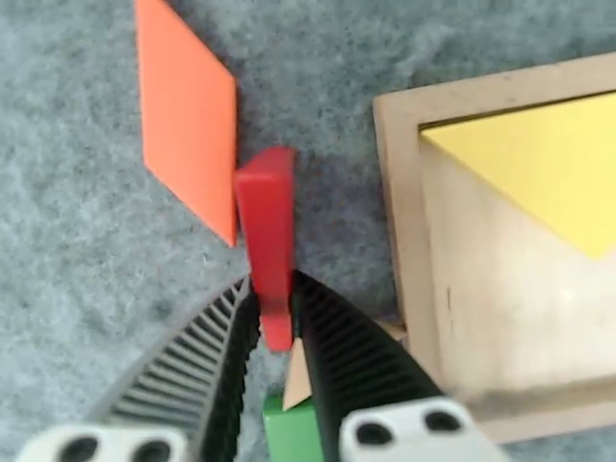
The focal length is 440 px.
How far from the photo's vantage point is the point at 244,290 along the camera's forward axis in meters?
0.114

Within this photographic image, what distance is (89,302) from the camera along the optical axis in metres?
0.140

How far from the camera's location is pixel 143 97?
0.119 metres

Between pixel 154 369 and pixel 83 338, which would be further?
pixel 83 338

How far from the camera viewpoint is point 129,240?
0.442ft

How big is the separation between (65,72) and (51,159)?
0.084ft

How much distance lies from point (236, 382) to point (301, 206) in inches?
2.32

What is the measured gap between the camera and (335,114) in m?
0.126

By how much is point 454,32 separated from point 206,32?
0.219 feet

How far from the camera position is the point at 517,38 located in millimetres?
117

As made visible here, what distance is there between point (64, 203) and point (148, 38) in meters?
0.056

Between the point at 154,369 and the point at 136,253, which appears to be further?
the point at 136,253

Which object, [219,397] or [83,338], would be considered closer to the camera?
[219,397]

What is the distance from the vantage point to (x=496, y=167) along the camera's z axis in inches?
4.74

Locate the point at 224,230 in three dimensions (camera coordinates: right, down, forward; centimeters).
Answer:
(-2.3, 0.1, 13.0)

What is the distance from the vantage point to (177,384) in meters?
0.087

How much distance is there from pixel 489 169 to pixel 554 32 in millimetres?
39

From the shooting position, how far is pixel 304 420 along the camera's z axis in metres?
0.146

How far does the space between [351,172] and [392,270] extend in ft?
0.118

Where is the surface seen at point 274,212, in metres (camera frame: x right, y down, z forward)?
(-0.006, -0.003, 0.097)

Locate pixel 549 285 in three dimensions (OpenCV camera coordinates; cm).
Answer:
(8.0, 1.9, 14.1)
